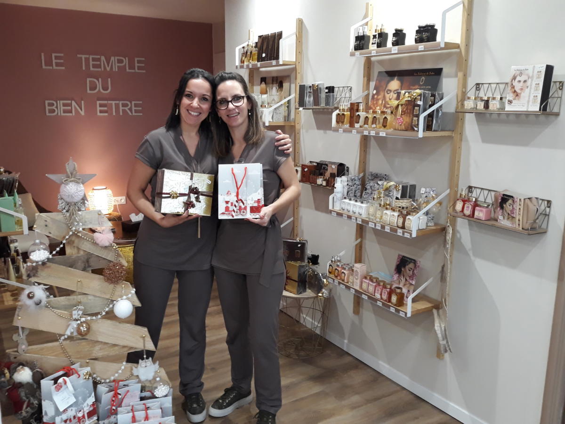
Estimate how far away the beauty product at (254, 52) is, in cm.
337.3
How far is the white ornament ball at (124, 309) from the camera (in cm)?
205.0
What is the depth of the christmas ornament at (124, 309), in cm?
205.0
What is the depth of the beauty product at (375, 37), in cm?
221.1
